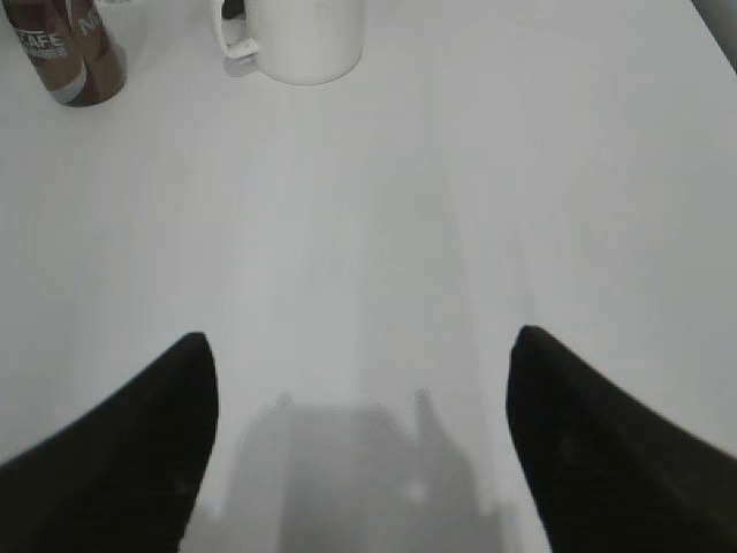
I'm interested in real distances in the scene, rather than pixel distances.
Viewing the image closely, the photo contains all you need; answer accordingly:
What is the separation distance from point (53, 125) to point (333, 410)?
294 mm

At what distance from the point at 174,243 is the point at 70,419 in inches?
4.45

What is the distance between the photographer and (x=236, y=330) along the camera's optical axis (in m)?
0.314

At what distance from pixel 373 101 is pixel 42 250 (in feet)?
0.800

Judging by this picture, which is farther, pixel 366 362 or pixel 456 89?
pixel 456 89

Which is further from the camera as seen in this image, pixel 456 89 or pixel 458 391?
pixel 456 89

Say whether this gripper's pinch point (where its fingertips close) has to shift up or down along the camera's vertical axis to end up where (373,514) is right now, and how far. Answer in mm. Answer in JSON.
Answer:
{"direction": "down", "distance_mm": 94}

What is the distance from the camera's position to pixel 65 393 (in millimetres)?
292

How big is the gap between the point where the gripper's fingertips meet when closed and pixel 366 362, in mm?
186

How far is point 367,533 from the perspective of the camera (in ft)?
0.842

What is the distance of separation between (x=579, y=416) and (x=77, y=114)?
0.428 metres

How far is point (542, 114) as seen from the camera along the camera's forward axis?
420 mm

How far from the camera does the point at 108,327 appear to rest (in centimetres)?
31.4

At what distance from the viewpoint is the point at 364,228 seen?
35.6 cm

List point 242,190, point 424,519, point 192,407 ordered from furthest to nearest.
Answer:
point 242,190, point 424,519, point 192,407

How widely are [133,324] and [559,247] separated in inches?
10.02

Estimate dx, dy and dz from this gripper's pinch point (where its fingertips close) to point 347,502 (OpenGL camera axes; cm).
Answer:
(-1.0, -9.0, -14.3)

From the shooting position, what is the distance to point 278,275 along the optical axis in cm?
33.5

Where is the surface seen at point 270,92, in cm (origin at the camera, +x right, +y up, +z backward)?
(-7.7, 12.3, -43.1)

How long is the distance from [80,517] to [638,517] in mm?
67

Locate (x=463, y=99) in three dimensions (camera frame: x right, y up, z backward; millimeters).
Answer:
(70, 118, -429)

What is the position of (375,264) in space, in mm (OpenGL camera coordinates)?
(3, -6, -340)

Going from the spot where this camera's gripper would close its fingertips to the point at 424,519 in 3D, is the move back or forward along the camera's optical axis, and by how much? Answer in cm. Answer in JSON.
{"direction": "forward", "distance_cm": 14.0}

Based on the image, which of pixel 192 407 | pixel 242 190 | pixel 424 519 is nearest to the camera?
pixel 192 407

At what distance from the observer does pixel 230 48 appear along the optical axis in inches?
16.56

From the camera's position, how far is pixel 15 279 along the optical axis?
1.085 feet

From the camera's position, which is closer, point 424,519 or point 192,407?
point 192,407
